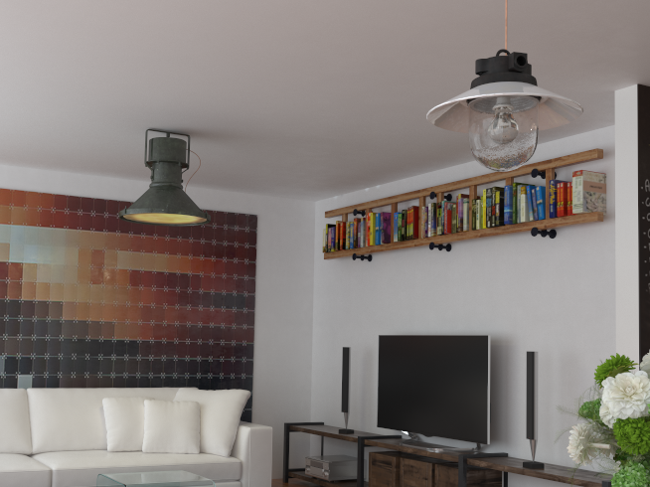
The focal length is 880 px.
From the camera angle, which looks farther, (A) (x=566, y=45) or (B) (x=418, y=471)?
(B) (x=418, y=471)

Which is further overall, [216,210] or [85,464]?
[216,210]

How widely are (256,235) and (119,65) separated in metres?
3.63

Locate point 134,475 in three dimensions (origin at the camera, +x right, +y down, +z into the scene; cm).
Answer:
(-116, 141, 527)

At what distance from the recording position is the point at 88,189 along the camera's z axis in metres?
7.04

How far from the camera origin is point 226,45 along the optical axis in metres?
3.98

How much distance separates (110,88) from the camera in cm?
466

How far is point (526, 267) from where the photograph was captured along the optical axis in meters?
5.80

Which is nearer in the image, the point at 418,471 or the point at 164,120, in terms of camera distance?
the point at 164,120

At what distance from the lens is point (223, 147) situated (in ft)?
19.7

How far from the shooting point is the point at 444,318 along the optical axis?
21.2 feet

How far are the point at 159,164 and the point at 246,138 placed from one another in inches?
24.7

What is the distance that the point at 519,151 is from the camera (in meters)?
2.14

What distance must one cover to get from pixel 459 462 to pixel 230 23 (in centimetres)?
325

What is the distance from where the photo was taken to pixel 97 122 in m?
5.38

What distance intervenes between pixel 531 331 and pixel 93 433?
9.93 ft

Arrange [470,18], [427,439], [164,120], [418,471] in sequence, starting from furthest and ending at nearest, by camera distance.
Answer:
1. [427,439]
2. [418,471]
3. [164,120]
4. [470,18]

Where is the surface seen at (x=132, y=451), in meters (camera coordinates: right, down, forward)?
(-1.33, 1.44, 5.99)

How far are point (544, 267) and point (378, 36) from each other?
2.39 m

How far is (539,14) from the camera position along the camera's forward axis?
3598mm

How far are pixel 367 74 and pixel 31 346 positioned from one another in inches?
147

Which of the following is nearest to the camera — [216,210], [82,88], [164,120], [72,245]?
[82,88]

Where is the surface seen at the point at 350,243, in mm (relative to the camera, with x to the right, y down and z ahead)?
(206, -2, 7278)
